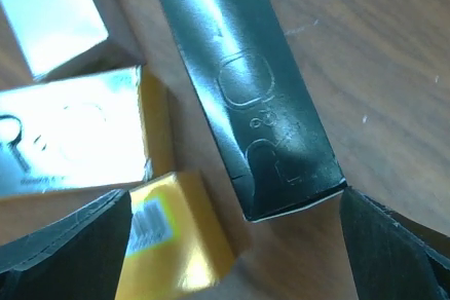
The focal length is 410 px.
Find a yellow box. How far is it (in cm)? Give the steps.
Pixel: (181, 255)
Opposite edges: (132, 191), (175, 299)
Size in pixels = sqrt((175 - 132)**2 + (299 - 191)**2) = 116 px
Actual size ~ 4.6 cm
Depth = focal length * actual size / size in pixels = 410 * 4.6 / 116 = 16.3 cm
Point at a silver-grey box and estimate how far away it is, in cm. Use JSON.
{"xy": [64, 14], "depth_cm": 16.8}
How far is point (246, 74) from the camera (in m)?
0.150
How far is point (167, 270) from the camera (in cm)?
16.1
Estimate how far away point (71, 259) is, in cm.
9.8
